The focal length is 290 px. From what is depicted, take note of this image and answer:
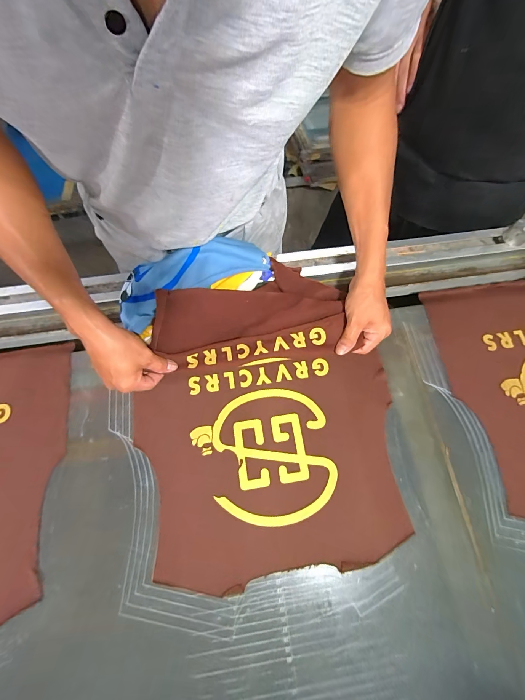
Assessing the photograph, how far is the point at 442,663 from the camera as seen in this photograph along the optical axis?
0.35m

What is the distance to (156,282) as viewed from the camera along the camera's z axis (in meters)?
0.46

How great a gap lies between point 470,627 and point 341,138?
63.9 cm

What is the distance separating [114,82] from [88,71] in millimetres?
15

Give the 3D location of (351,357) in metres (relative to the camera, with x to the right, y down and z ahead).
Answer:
(0.144, 0.012, 0.475)

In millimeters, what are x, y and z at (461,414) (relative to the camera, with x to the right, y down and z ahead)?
(302, 98, 448)

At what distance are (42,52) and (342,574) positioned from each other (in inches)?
22.04

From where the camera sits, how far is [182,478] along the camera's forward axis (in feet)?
1.36

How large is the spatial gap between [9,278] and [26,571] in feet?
4.69

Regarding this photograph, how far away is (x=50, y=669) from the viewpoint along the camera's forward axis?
339 millimetres

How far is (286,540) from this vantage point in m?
0.39

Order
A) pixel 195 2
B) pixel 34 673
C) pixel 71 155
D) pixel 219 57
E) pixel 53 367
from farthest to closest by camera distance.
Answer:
pixel 53 367 → pixel 34 673 → pixel 71 155 → pixel 219 57 → pixel 195 2

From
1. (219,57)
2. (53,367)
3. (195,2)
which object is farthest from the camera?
(53,367)

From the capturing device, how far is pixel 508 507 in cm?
40.6

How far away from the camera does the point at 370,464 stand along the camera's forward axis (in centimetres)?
41.9

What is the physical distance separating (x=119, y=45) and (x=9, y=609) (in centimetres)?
57.9

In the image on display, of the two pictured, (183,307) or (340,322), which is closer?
(183,307)

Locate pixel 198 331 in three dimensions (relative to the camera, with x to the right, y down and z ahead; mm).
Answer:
(-96, -28, 443)

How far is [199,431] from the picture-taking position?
1.435 ft

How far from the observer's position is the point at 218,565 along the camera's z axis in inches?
14.74

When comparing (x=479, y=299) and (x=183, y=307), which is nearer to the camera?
(x=183, y=307)

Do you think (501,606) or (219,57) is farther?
(501,606)

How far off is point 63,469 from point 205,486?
0.20m
